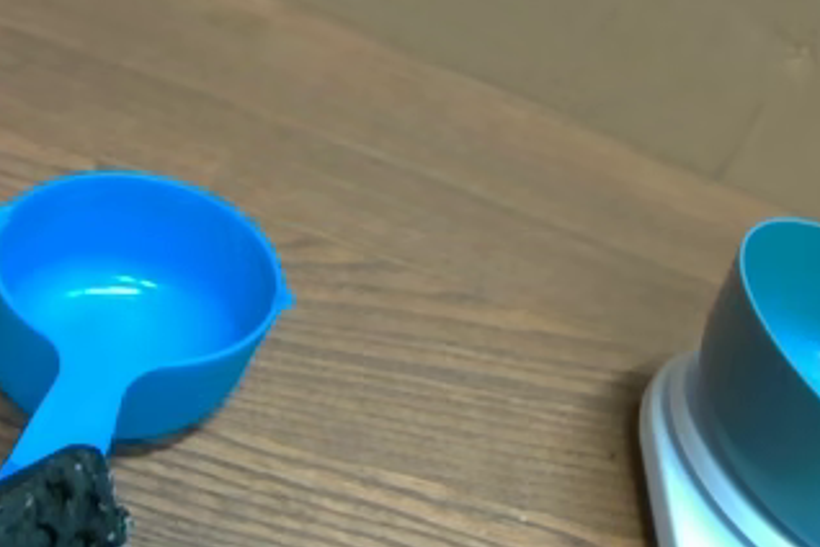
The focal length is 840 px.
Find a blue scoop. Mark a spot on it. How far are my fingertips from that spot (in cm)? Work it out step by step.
Where the fingertips would meet: pixel (522, 494), depth ~ 9.5 cm
Blue scoop: pixel (135, 300), depth ~ 30.0 cm
Forward = object depth - fingertip depth = 30.0 - 9.5 = 20.5 cm
Right of the fingertips ~ -14.1 cm
Down from the fingertips ~ 0.3 cm
Straight-line distance = sqrt(forward**2 + right**2 + down**2) = sqrt(20.5**2 + (-14.1)**2 + 0.3**2) = 24.9 cm
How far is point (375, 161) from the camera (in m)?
0.468
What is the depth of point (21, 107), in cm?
36.9
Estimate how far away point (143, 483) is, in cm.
25.7
